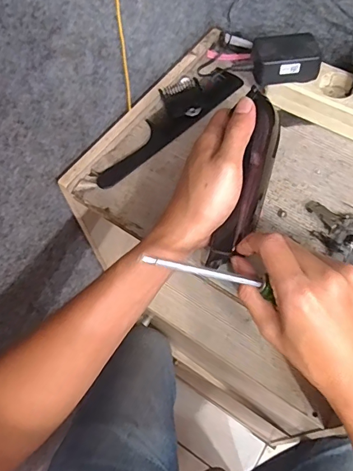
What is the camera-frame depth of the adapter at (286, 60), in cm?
44.9
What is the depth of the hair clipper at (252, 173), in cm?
37.8
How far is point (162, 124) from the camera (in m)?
0.473
